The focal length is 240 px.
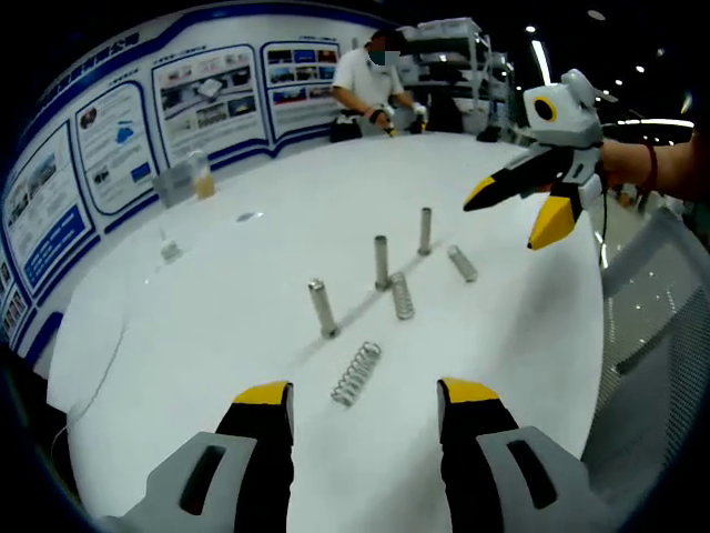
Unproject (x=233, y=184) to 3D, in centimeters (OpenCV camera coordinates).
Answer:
(-46.7, -32.1, 73.2)

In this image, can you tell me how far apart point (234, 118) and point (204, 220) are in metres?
1.778

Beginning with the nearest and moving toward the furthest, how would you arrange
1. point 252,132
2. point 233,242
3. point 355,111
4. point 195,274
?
point 195,274 → point 233,242 → point 355,111 → point 252,132

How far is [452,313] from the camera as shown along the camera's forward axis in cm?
20.4

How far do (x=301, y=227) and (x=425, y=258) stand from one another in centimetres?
20.6

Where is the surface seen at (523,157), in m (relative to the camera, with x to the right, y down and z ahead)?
(0.179, -0.127, 0.190)

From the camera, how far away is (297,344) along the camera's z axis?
19.5cm

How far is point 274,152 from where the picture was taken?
2001mm

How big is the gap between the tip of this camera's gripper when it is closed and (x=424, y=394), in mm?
61

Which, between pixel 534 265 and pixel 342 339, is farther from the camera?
pixel 534 265

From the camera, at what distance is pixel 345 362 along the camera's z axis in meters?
0.179

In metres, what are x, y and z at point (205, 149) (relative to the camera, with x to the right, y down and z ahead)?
(-1.326, -1.053, 1.489)

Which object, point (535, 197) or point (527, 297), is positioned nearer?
point (527, 297)

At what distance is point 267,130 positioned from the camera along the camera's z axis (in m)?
1.826

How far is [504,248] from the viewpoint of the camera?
274mm

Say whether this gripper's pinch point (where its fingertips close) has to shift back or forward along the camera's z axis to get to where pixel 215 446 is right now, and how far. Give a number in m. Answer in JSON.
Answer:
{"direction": "back", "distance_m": 0.066}

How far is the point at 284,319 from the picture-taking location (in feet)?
0.719

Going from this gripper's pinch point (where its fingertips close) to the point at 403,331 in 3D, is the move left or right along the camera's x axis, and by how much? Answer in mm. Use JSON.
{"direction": "right", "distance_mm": 33}

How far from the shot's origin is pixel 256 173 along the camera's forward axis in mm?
807

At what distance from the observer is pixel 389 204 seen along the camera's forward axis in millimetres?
403

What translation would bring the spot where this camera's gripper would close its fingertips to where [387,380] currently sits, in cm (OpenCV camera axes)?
(1.7, 2.2, 4.7)

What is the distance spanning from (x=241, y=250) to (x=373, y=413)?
1.002 ft

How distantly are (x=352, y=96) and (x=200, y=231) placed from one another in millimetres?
1235

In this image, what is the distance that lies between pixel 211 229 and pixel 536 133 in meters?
0.569

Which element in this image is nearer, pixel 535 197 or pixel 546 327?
pixel 546 327

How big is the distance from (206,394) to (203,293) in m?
0.152

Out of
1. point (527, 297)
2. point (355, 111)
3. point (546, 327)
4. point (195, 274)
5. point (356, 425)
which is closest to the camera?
point (356, 425)
